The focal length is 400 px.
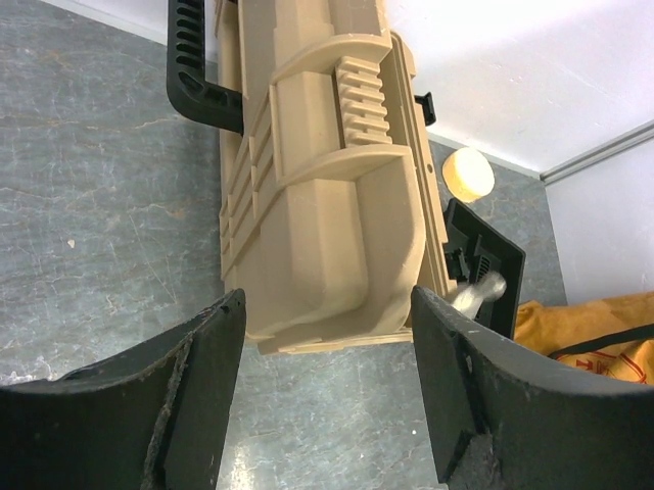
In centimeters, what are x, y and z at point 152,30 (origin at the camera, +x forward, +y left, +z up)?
(59.4, 27.0, 32.4)

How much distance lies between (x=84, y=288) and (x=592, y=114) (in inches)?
37.22

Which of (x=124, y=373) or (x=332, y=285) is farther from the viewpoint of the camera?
(x=332, y=285)

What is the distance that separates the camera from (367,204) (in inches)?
6.61

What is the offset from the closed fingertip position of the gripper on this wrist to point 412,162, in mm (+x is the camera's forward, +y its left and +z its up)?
(10, -33, 53)

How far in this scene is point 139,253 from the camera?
19.46 inches

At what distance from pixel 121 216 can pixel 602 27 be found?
0.75 meters

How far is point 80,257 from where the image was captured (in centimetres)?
46.2

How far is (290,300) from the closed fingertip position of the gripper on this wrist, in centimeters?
3.8

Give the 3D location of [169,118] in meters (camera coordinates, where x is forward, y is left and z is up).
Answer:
(0.565, 0.233, 0.181)

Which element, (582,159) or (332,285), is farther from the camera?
(582,159)

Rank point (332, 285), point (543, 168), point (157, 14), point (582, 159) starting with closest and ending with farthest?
point (332, 285), point (157, 14), point (582, 159), point (543, 168)

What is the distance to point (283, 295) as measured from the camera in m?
0.19

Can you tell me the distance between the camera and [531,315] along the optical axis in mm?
770

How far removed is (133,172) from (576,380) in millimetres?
558

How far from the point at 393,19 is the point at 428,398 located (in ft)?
2.03

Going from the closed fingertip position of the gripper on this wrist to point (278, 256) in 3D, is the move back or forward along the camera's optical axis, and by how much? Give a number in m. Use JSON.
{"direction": "forward", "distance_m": 0.038}

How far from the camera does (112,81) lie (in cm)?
54.1

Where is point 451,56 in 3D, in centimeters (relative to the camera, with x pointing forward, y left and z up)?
(66.6, -19.8, 31.8)

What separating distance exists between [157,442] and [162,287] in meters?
0.46

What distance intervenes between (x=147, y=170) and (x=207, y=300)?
190mm

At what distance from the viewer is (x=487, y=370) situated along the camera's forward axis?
0.08 m

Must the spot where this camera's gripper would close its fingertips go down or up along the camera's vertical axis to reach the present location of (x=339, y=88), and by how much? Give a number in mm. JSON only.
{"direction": "up", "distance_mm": 90}

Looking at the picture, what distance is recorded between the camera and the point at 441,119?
0.82 m

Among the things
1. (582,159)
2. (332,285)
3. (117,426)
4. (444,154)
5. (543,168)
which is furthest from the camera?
(543,168)

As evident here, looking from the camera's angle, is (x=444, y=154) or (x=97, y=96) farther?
(x=444, y=154)

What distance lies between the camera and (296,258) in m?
0.17
